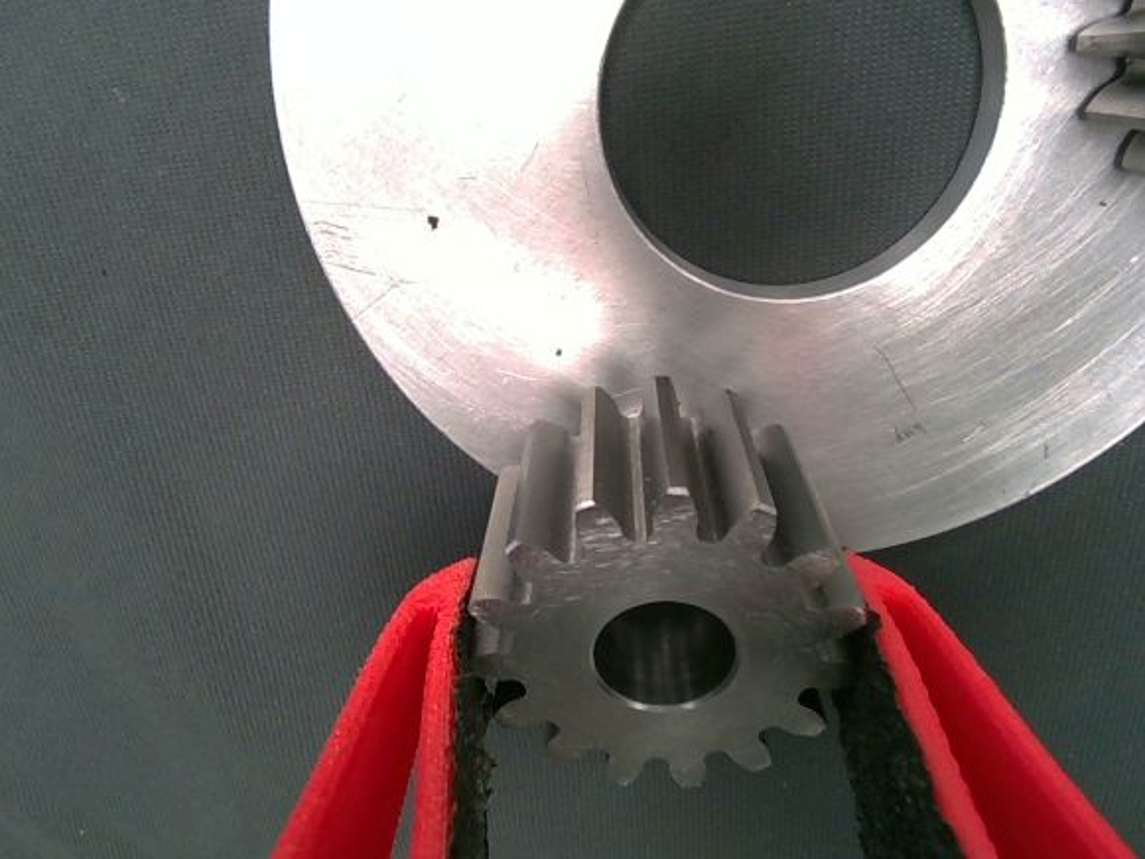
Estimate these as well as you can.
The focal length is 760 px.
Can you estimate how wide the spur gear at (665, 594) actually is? 4 cm
